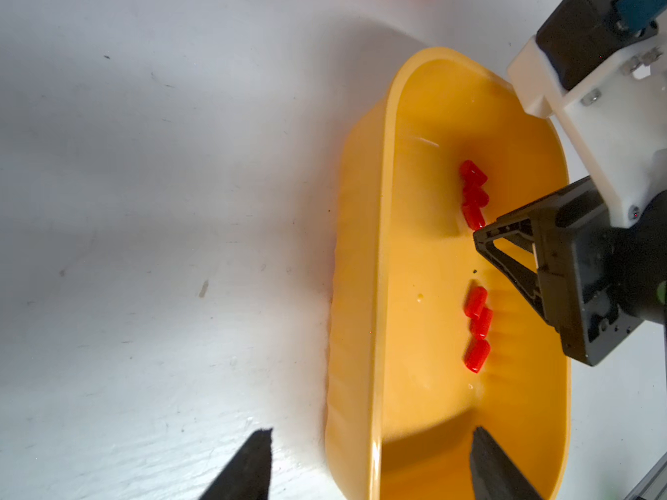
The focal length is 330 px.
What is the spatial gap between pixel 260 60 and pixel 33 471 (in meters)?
0.192

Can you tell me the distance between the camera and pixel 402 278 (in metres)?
0.215

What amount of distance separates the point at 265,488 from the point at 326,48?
0.206 meters

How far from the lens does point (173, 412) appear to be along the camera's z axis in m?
0.158

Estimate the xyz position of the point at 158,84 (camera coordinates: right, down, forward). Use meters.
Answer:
(-0.078, -0.070, 0.162)

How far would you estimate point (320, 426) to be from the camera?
190mm

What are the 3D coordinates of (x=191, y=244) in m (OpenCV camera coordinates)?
(-0.065, -0.003, 0.164)

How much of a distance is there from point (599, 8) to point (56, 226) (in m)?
0.226

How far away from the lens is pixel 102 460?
0.146 metres

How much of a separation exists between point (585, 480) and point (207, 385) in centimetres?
41.3

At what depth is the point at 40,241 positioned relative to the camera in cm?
14.1

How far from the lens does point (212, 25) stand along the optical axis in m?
0.173

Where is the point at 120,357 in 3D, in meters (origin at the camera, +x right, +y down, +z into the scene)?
(-0.088, 0.042, 0.150)

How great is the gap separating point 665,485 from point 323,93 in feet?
2.302

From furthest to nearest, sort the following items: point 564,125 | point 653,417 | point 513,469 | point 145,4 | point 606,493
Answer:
point 653,417 → point 606,493 → point 145,4 → point 564,125 → point 513,469

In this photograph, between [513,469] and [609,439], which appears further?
[609,439]

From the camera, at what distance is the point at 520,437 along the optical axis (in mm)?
217

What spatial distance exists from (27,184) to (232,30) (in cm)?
11.0

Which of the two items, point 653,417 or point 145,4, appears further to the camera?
point 653,417

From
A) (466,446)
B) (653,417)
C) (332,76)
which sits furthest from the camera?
(653,417)

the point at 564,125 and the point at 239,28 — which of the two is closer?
the point at 564,125

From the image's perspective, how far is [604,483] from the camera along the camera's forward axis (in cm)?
35.1

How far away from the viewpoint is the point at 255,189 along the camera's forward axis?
0.587 feet
